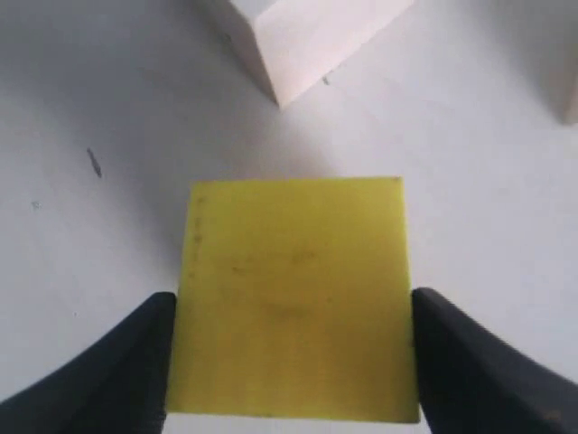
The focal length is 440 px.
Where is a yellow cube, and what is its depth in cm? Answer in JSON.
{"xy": [293, 323], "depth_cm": 10.5}
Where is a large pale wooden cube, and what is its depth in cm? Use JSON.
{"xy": [290, 42], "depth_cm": 13.6}
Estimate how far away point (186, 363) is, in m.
0.105
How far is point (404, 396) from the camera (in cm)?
9.7
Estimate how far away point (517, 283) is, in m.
0.182
